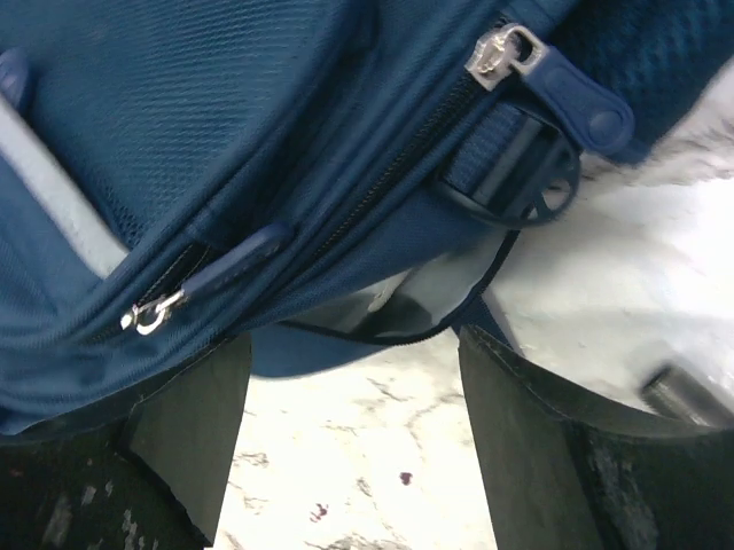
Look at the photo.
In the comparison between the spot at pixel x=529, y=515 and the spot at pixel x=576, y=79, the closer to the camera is the spot at pixel x=529, y=515.
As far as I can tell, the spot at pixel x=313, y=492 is 30.9cm from the camera.
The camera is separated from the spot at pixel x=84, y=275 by 13.0cm.
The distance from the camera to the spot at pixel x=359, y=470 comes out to 28.4cm.
